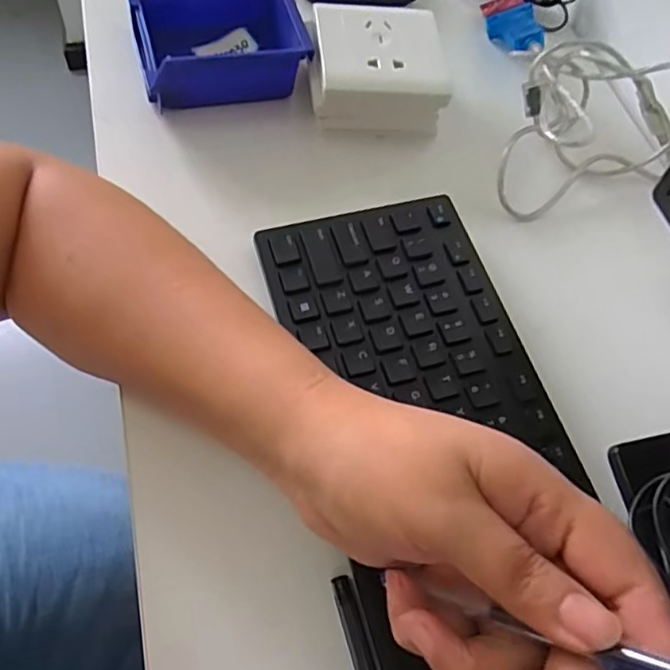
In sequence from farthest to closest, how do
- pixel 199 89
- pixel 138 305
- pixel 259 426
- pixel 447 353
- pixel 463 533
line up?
pixel 199 89
pixel 447 353
pixel 138 305
pixel 259 426
pixel 463 533

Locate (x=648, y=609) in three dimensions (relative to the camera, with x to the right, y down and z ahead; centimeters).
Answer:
(9.1, 8.0, 18.7)

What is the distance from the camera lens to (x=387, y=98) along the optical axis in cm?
39.4

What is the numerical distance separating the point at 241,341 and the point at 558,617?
0.146 m

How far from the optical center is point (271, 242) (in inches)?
13.98

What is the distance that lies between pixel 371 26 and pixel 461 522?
34.3cm

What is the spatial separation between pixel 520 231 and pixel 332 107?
0.150 m

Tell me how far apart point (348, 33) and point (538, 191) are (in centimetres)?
16.8

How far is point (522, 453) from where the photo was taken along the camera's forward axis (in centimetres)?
20.5

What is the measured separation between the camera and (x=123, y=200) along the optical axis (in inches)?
11.47

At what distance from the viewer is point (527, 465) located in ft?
0.666

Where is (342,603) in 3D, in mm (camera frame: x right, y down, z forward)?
(3, 121, 280)

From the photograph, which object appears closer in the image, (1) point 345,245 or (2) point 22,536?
(1) point 345,245

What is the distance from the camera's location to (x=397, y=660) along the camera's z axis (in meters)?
0.268

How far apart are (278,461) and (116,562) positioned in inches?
11.15

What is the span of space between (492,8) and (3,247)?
42.6 centimetres

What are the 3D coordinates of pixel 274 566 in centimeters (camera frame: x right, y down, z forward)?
(-2.9, 10.7, 28.4)

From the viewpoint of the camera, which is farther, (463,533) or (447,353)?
(447,353)

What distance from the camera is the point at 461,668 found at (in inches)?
8.00

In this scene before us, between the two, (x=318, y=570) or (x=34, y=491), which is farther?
(x=34, y=491)

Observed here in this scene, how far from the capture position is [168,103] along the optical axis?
15.84 inches

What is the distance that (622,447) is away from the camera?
1.127ft

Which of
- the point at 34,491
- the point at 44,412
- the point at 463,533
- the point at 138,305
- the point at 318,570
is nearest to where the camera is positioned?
the point at 463,533
